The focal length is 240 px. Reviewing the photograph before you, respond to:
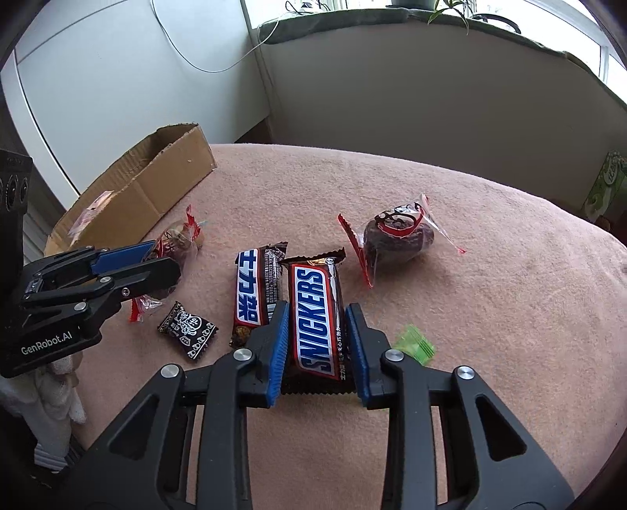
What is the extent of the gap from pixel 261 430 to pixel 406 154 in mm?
718

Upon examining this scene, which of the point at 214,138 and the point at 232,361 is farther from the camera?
the point at 214,138

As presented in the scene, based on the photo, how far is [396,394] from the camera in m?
0.062

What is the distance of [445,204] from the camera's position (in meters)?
0.185

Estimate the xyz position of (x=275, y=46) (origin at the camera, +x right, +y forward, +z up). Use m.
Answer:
(-0.116, 0.518, 0.589)

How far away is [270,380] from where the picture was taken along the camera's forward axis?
2.74 inches

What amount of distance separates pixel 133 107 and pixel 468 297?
0.604 meters

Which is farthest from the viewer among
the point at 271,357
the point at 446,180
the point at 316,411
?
the point at 446,180

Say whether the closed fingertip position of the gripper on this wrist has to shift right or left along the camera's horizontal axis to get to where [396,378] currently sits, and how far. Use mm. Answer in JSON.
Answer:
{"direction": "right", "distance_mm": 26}

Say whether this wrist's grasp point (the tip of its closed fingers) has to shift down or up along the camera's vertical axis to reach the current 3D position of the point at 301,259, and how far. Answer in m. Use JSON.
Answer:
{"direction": "up", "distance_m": 0.030}

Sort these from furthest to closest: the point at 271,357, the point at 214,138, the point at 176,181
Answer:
the point at 214,138
the point at 176,181
the point at 271,357

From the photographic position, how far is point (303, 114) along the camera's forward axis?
0.689 metres

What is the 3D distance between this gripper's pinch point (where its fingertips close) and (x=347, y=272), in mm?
44

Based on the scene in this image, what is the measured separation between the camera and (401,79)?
0.472 meters

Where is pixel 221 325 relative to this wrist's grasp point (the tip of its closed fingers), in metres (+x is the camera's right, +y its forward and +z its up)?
(-0.065, 0.022, -0.017)

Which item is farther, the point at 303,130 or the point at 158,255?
the point at 303,130

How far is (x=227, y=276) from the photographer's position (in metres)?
0.176

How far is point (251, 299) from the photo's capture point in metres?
0.141

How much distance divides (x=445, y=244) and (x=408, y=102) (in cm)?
53.4

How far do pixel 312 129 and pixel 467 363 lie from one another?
76.5 centimetres

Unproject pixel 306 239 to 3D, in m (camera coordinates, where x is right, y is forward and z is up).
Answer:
(-0.007, 0.186, 0.006)

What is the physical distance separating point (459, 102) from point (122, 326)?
0.744 metres

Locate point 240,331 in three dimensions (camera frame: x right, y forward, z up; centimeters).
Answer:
(-4.4, 13.3, -5.0)

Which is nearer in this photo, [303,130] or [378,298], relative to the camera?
[378,298]

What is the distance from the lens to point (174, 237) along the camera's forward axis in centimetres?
14.5

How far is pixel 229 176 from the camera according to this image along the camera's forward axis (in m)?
0.262

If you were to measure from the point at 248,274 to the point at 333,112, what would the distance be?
2.139ft
